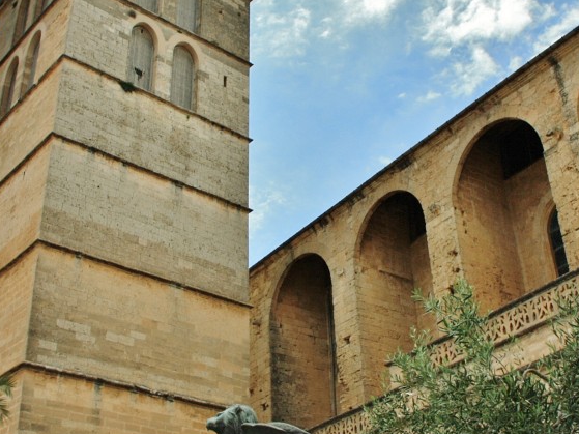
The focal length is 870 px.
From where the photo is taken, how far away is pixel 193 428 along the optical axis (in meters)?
14.9

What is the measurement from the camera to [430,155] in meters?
16.0

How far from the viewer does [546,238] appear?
15.3 m

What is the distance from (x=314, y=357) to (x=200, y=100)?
625cm

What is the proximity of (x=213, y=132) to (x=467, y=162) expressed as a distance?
5.80 metres

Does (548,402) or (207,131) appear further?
(207,131)

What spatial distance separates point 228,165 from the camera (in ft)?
60.7

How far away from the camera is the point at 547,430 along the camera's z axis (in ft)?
21.0

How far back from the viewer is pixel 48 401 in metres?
13.4

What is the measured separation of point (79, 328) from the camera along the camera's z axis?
14.4 metres

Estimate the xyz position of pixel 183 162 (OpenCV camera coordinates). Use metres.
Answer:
(-2.14, -1.12, 17.73)

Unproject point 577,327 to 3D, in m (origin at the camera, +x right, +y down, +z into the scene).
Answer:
(2.31, 0.89, 6.84)

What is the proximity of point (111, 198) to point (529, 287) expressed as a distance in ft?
25.4

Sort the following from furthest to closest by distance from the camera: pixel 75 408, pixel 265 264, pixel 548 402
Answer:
pixel 265 264 > pixel 75 408 > pixel 548 402

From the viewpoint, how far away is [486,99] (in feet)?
49.5

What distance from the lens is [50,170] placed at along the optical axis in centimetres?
1557

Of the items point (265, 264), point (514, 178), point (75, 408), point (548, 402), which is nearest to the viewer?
point (548, 402)

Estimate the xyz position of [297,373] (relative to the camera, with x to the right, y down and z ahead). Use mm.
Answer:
(188, 3431, 19099)

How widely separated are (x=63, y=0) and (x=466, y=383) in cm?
1391

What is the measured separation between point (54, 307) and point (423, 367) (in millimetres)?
8242

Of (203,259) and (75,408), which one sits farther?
(203,259)

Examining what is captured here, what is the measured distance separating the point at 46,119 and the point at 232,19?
6281 mm

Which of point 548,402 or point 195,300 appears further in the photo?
point 195,300
